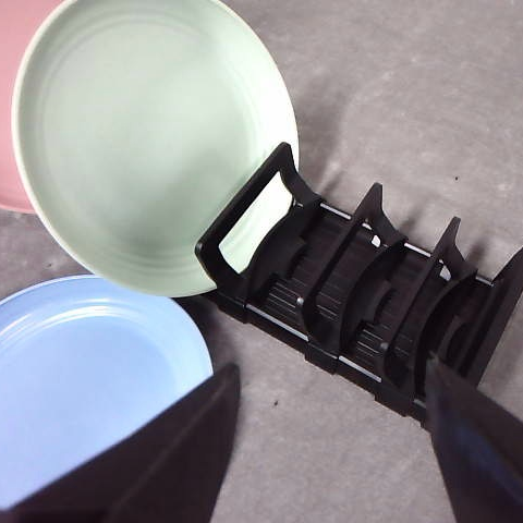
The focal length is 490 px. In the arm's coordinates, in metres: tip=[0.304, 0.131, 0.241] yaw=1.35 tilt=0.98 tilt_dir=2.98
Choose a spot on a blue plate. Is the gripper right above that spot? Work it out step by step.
Blue plate: pixel (83, 356)
Spot straight below the gripper: (356, 511)
Gap right in the image ≈ -0.190 m
Gap up in the image ≈ 0.096 m
Image right, in the arm's axes = (cos(yaw), sin(yaw)) = (cos(1.35), sin(1.35)) = (0.219, 0.976)
Image up, in the arm's axes = (-sin(yaw), cos(yaw)) = (-0.976, 0.219)
Move = gap right × image right + gap up × image up = -0.190 × (0.219, 0.976) + 0.096 × (-0.976, 0.219) = (-0.135, -0.164) m
New position = tip + move = (0.304, 0.131) + (-0.135, -0.164) = (0.169, -0.033) m
Distance to move = √((-0.135)² + (-0.164)²) = 0.212 m
Lined up (within 0.02 m)? 0.212 ≥ 0.02, so no
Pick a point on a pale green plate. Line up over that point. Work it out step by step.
Pale green plate: pixel (153, 104)
Spot straight below the gripper: (356, 511)
Gap right in the image ≈ -0.125 m
Gap up in the image ≈ 0.224 m
Image right, in the arm's axes = (cos(yaw), sin(yaw)) = (cos(1.35), sin(1.35)) = (0.219, 0.976)
Image up, in the arm's axes = (-sin(yaw), cos(yaw)) = (-0.976, 0.219)
Move = gap right × image right + gap up × image up = -0.125 × (0.219, 0.976) + 0.224 × (-0.976, 0.219) = (-0.246, -0.073) m
New position = tip + move = (0.304, 0.131) + (-0.246, -0.073) = (0.058, 0.058) m
Distance to move = √((-0.246)² + (-0.073)²) = 0.257 m
Lined up already (within 0.02 m)? 0.257 ≥ 0.02, so no
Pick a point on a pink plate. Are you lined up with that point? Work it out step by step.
Pink plate: pixel (8, 24)
Spot straight below the gripper: (356, 511)
Gap right in the image ≈ -0.249 m
Gap up in the image ≈ 0.308 m
Image right, in the arm's axes = (cos(yaw), sin(yaw)) = (cos(1.35), sin(1.35)) = (0.219, 0.976)
Image up, in the arm's axes = (-sin(yaw), cos(yaw)) = (-0.976, 0.219)
Move = gap right × image right + gap up × image up = -0.249 × (0.219, 0.976) + 0.308 × (-0.976, 0.219) = (-0.355, -0.176) m
New position = tip + move = (0.304, 0.131) + (-0.355, -0.176) = (-0.051, -0.045) m
Distance to move = √((-0.355)² + (-0.176)²) = 0.396 m
Lined up (within 0.02 m)? 0.396 ≥ 0.02, so no
